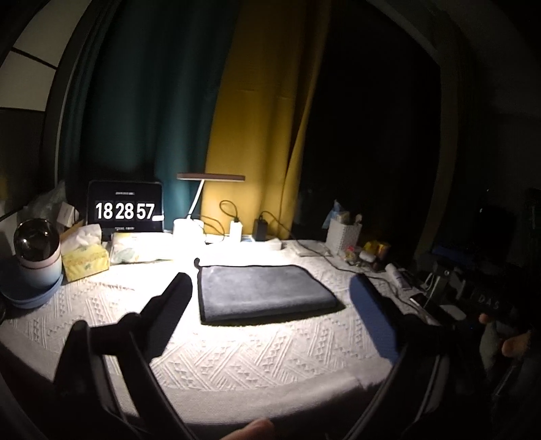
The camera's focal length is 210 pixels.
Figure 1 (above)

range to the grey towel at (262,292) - 45 cm
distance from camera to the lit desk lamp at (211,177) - 42 cm
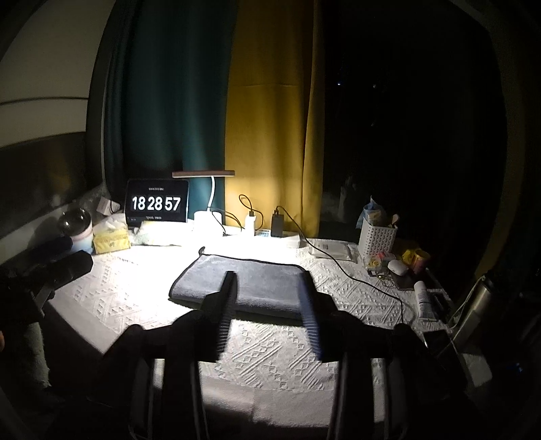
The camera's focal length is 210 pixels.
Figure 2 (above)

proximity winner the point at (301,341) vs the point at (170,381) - The point at (170,381)
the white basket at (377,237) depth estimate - 57 cm
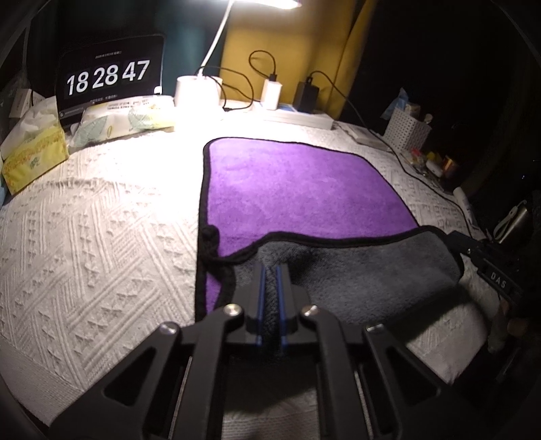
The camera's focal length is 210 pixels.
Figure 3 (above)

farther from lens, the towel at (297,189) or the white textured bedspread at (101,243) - The towel
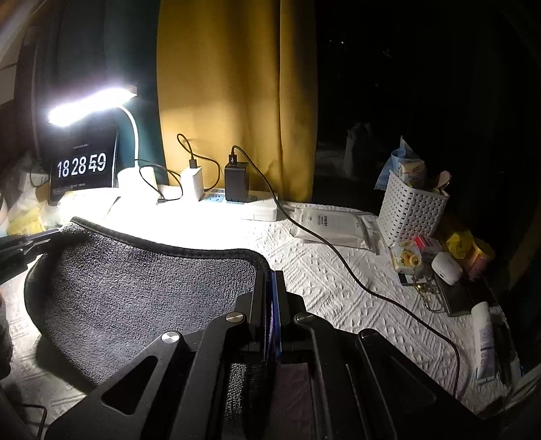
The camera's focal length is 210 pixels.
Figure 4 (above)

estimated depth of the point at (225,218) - 38 cm
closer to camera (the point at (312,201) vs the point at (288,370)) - The point at (288,370)
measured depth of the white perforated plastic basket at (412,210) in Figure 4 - 28 cm
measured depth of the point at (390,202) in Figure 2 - 65 cm
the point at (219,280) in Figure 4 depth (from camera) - 14 cm
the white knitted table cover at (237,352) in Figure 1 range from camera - 28 cm
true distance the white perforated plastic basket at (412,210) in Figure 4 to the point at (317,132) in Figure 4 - 22 cm
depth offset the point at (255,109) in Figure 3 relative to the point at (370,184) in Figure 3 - 9 cm
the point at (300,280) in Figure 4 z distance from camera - 26 cm
